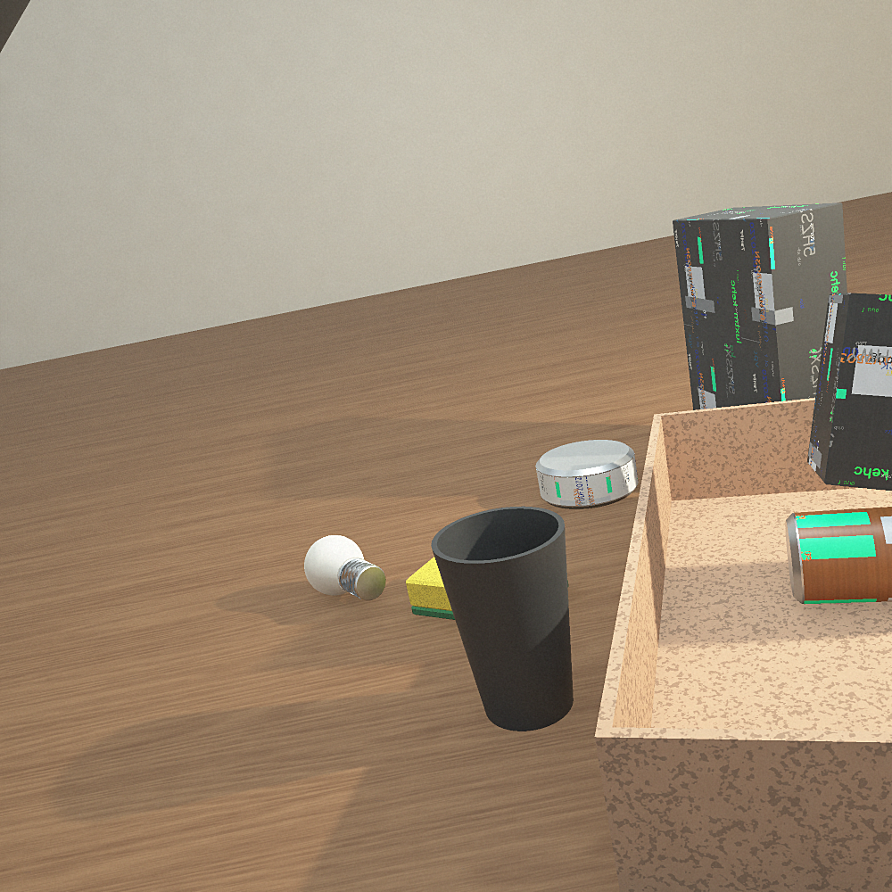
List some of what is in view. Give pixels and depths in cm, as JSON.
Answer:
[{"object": "can", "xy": [587, 474], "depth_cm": 69.1}, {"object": "bulb", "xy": [342, 569], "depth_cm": 60.0}]

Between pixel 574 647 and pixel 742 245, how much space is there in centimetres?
34.3

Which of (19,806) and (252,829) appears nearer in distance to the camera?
(252,829)

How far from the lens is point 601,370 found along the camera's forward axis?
1165mm

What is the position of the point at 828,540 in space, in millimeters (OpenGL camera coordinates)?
(212, -53, -467)

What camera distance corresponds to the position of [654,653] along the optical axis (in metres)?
0.459

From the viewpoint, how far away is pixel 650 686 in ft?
1.410

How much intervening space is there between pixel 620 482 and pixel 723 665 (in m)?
0.261

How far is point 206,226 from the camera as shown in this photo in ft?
8.910

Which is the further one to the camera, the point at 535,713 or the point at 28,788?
the point at 28,788

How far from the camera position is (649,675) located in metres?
0.430

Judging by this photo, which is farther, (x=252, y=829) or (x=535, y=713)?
(x=535, y=713)

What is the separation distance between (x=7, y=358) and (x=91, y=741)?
8.670 ft

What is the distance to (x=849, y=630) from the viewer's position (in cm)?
46.2

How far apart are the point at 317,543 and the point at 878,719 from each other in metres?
0.380

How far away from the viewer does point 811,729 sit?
0.392 m

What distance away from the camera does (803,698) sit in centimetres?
41.4

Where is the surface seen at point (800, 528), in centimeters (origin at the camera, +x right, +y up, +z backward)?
(20.0, -4.7, -47.7)
